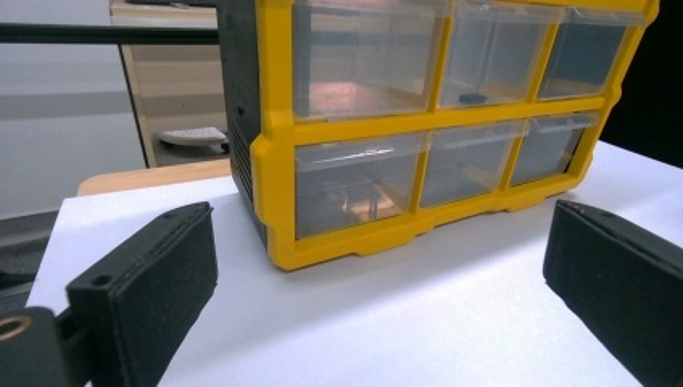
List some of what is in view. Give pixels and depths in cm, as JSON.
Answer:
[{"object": "box", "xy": [418, 128], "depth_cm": 27.2}]

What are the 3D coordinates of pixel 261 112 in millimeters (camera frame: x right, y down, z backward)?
(-49, -50, -214)

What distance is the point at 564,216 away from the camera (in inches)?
3.47

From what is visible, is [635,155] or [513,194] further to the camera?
[635,155]

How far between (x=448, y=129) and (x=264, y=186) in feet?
0.52

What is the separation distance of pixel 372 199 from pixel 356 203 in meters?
0.01

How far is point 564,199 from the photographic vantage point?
42.9 centimetres

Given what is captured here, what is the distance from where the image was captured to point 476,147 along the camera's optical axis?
32.8cm

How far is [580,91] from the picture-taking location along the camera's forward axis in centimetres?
36.2

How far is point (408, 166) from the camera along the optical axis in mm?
295

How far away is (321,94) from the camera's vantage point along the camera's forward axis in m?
0.23

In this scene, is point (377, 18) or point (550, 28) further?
point (550, 28)

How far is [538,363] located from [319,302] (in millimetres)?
149

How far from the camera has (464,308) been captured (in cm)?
25.8

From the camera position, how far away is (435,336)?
9.26 inches

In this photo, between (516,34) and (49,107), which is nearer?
(516,34)

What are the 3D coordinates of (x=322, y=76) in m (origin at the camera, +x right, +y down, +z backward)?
(-0.012, -0.075, -0.223)

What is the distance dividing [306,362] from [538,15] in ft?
1.02
